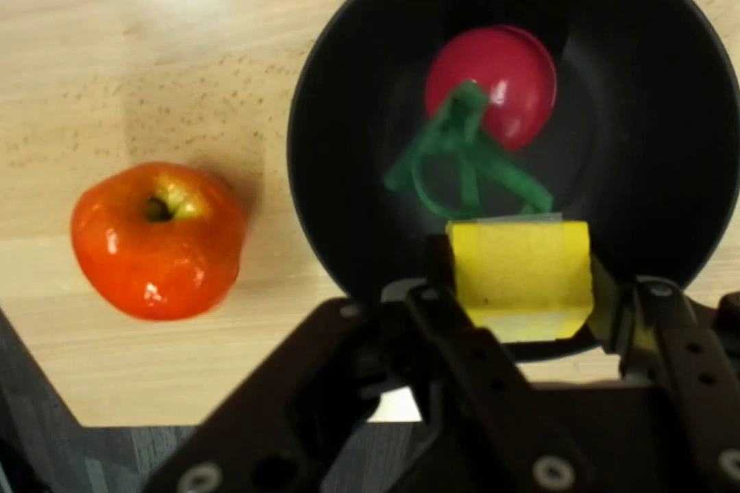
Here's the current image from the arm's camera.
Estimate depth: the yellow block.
14.9 cm
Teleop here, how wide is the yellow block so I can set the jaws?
4.1 cm
